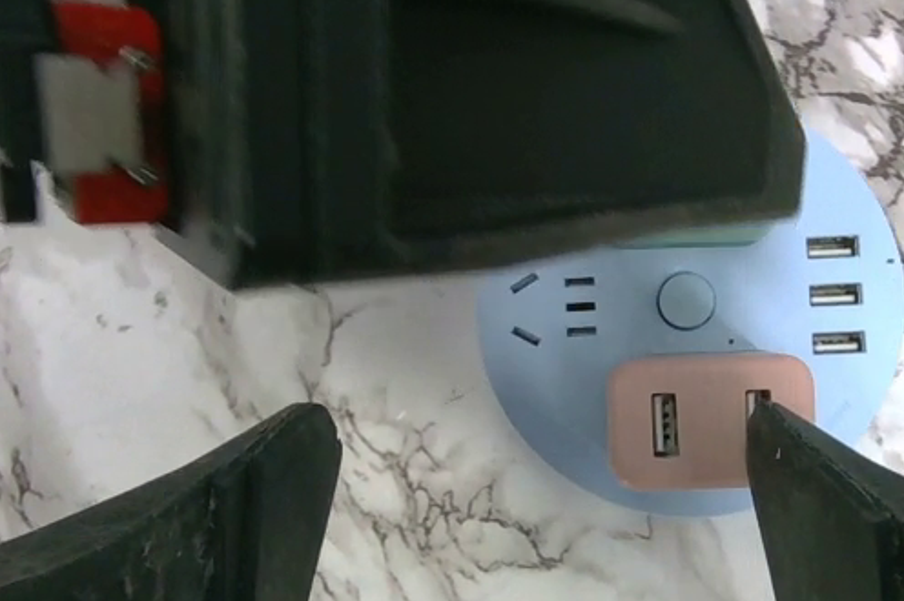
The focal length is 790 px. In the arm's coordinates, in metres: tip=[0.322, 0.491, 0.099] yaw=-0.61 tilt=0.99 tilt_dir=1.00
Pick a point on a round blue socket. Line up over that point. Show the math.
Round blue socket: pixel (596, 308)
Where the gripper would land: (567, 419)
Offset right in the image ≈ 0.010 m
Offset up in the image ≈ 0.026 m
Image right, in the arm's axes = (cos(yaw), sin(yaw)) = (cos(-0.61), sin(-0.61)) = (0.820, -0.573)
Image up, in the arm's axes = (-sin(yaw), cos(yaw)) = (0.573, 0.820)
Move = offset right × image right + offset up × image up = 0.010 × (0.820, -0.573) + 0.026 × (0.573, 0.820) = (0.023, 0.016) m
Target = tip + move = (0.322, 0.491) + (0.023, 0.016) = (0.345, 0.507) m
Length of the move = √(0.023² + 0.016²) = 0.028 m
Already lined up (within 0.02 m)? 0.028 ≥ 0.02, so no
